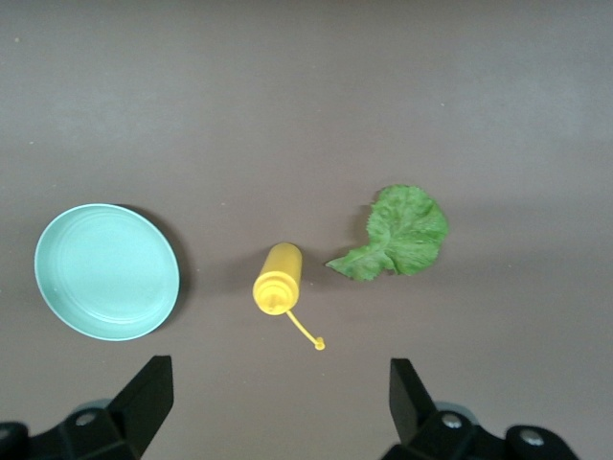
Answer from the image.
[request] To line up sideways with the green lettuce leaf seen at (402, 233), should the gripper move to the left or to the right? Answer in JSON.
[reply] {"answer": "right"}
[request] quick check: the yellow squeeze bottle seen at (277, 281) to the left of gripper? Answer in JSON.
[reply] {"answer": true}
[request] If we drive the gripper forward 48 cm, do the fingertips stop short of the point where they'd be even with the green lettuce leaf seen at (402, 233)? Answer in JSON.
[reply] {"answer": false}
